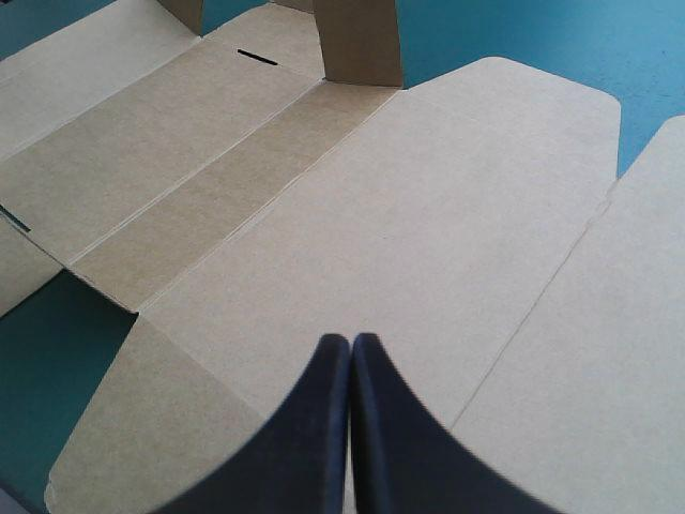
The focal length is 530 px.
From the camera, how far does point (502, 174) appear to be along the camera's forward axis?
392mm

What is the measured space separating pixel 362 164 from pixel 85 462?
0.876 ft

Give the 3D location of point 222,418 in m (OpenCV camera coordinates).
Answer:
(-0.063, 0.099, 0.283)

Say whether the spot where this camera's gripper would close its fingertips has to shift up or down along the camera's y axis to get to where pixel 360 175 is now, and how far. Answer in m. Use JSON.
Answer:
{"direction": "up", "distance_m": 0.076}

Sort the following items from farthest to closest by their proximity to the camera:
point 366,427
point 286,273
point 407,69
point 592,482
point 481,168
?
1. point 407,69
2. point 481,168
3. point 286,273
4. point 592,482
5. point 366,427

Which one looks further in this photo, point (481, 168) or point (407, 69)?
point (407, 69)

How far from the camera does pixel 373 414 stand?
0.277 ft

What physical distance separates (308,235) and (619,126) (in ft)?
0.848

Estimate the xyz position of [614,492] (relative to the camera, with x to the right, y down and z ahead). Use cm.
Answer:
(12.5, 11.9, 24.3)

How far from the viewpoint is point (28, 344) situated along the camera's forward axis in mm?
329

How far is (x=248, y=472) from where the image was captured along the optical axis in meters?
0.068

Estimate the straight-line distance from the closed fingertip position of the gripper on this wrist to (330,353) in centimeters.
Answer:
1.9

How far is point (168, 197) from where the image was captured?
0.410 m

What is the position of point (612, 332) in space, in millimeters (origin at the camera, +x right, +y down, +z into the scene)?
(151, 56, 298)

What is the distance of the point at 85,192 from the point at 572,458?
0.383 meters

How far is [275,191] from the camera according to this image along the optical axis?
403mm

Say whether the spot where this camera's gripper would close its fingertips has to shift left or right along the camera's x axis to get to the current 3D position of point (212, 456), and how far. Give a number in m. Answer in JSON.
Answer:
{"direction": "left", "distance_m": 0.067}

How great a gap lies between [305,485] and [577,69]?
0.496 metres

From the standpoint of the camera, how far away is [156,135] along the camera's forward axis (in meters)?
0.469

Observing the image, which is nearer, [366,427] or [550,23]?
[366,427]

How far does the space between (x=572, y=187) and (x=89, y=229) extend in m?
0.351

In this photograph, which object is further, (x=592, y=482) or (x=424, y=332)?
(x=424, y=332)

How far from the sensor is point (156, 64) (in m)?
0.556

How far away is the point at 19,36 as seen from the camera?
25.07 inches

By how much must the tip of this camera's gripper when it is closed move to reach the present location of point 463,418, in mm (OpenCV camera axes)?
(61, 63, 149)

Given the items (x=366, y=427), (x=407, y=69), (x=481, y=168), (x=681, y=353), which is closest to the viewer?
(x=366, y=427)

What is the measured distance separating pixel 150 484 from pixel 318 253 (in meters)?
0.164
